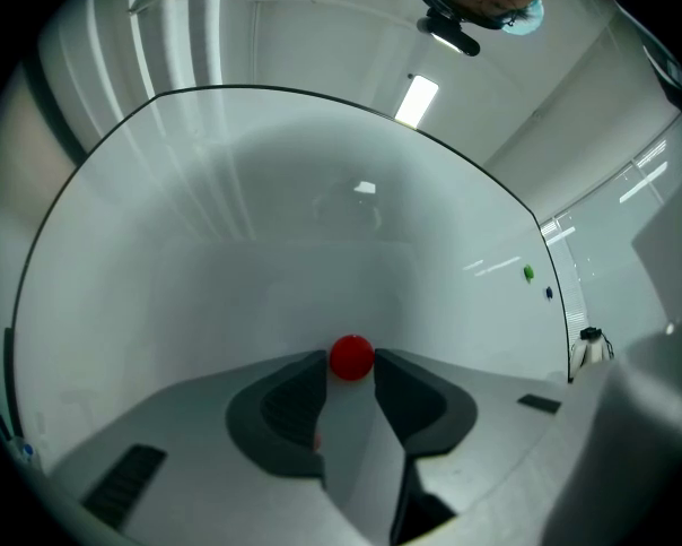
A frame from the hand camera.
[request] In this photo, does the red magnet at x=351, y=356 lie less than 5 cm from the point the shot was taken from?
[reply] No
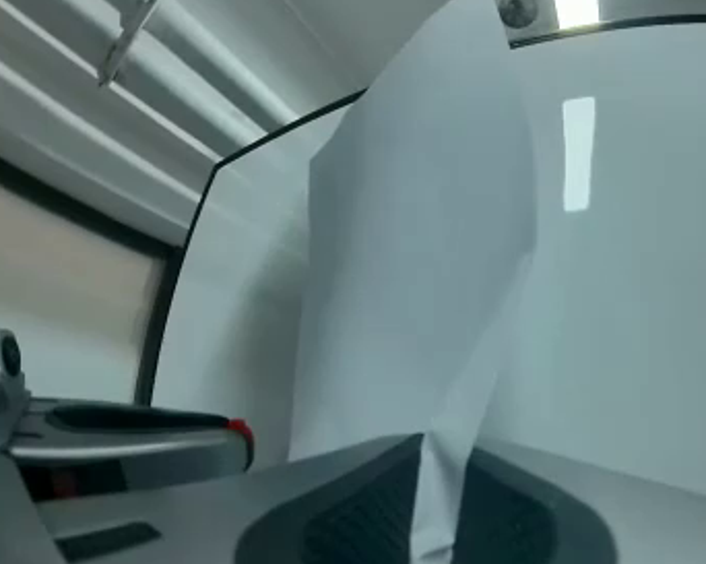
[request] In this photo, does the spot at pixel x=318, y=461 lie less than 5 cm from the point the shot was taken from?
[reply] No
